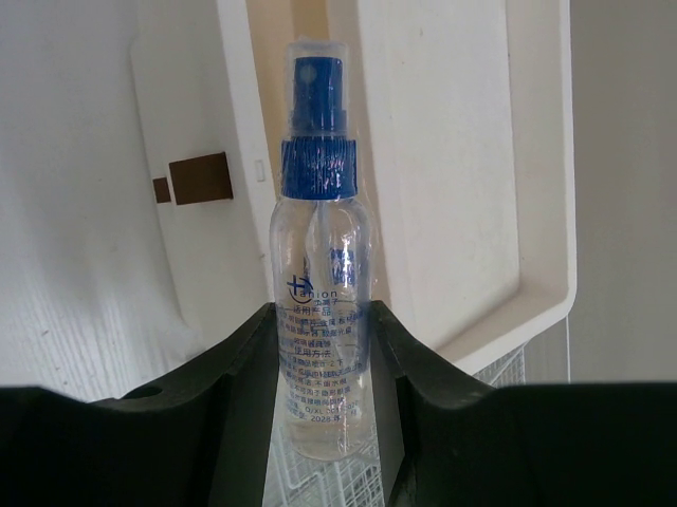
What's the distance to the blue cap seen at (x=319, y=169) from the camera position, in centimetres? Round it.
It's roughly 12 centimetres from the lens.
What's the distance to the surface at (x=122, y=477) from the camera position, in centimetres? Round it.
It's roughly 5 centimetres from the lens.
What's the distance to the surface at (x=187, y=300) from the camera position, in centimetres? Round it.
It's roughly 38 centimetres from the lens.
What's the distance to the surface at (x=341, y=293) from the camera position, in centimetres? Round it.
It's roughly 12 centimetres from the lens.
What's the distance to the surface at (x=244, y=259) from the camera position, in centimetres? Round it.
It's roughly 18 centimetres from the lens.
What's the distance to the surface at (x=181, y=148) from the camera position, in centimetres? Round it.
It's roughly 20 centimetres from the lens.
